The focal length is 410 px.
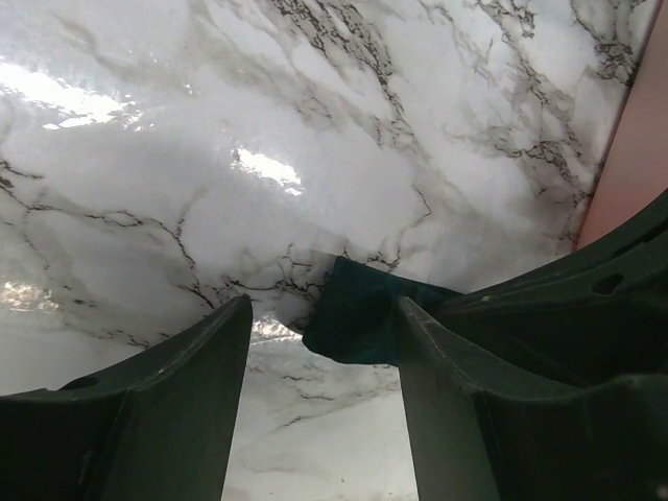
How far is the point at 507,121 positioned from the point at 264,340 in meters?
0.16

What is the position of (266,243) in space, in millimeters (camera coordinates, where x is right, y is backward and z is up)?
(-26, -153, 4)

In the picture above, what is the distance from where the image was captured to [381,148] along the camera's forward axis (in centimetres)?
16.9

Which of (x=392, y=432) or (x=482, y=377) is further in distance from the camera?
(x=392, y=432)

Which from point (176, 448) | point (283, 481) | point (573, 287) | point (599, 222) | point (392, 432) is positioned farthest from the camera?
point (599, 222)

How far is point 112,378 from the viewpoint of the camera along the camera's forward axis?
7.7cm

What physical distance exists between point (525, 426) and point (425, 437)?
0.05 meters

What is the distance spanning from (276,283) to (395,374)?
0.08 meters

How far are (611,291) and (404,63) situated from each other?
0.11 metres

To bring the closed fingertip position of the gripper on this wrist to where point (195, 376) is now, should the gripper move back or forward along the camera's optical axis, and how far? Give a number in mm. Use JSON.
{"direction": "back", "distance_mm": 56}

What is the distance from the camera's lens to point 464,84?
0.604ft

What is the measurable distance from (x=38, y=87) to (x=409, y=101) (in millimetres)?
129

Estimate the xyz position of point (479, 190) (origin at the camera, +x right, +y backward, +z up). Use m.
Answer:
(0.071, -0.202, 0.032)

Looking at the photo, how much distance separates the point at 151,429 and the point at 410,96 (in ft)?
0.50

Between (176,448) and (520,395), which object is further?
(176,448)

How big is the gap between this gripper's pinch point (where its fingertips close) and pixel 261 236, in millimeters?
34

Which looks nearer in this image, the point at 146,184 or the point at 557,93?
the point at 146,184

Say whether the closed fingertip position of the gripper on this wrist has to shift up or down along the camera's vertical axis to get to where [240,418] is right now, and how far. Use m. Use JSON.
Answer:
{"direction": "down", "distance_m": 0.046}

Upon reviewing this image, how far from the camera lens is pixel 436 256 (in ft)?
0.65

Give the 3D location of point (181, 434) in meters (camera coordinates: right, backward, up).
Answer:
(-0.033, -0.085, -0.038)

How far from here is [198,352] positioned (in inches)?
3.77

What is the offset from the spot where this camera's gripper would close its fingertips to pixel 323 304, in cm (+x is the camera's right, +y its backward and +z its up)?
(0.1, -2.0, -0.1)

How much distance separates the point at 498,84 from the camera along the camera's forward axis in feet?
0.64

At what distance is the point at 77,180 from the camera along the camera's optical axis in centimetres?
11.9

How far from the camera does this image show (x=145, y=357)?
0.09 meters

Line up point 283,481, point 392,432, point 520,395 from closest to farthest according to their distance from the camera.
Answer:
point 520,395 → point 283,481 → point 392,432

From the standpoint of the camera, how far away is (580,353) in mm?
142
